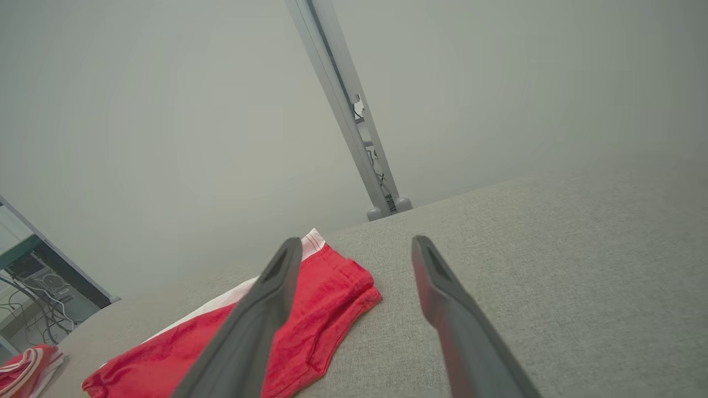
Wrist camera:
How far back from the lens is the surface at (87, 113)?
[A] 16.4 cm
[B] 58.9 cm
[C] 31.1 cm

[B]

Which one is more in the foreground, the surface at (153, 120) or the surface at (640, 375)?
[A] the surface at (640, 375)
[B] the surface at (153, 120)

[A]

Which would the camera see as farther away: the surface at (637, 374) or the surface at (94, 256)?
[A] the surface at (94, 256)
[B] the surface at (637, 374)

[A]

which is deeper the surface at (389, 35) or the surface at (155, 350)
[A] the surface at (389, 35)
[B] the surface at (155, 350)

[A]

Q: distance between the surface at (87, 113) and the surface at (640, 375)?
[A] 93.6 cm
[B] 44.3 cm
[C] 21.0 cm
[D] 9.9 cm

[A]

